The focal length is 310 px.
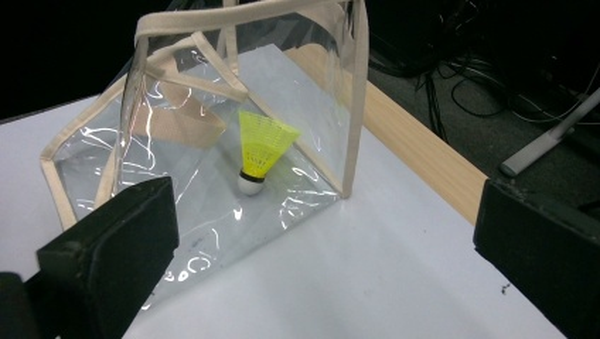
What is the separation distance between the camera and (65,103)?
1.15 metres

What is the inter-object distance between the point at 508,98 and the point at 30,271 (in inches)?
71.20

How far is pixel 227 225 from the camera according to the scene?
30.0 cm

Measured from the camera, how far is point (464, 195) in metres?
0.37

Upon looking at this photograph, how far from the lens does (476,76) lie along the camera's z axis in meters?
1.62

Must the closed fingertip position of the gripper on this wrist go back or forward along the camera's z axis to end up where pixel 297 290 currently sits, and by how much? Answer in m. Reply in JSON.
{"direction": "forward", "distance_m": 0.157}

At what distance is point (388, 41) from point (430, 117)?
1.633 ft

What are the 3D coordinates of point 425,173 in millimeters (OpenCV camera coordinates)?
(160, 4, 388)

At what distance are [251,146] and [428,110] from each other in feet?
4.33

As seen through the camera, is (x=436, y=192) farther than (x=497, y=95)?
No

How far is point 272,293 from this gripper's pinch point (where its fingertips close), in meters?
0.19

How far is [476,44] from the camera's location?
5.634ft

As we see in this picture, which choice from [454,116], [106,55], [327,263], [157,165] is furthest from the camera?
[454,116]

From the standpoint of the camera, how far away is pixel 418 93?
1490 millimetres

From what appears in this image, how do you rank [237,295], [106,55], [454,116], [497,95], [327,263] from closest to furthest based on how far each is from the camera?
1. [237,295]
2. [327,263]
3. [106,55]
4. [454,116]
5. [497,95]

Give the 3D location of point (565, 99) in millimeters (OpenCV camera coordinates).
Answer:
(1331, -354, 1522)

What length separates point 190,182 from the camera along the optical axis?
32.6 centimetres

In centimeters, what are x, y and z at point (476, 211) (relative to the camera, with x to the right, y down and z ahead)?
(20.7, 4.8, 35.7)

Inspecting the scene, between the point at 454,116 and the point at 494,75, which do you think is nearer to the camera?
the point at 454,116

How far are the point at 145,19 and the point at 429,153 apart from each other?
36.1cm

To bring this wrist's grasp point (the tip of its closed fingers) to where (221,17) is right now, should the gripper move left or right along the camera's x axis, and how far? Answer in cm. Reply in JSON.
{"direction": "left", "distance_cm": 5.0}

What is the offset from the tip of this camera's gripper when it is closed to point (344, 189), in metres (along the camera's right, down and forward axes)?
(0.038, 0.012, 0.207)

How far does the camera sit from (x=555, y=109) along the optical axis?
1479mm

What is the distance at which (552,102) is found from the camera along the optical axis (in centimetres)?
151.4

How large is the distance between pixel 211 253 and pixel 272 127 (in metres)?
0.13

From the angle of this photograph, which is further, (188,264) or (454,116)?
(454,116)

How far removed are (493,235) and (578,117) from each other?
1600mm
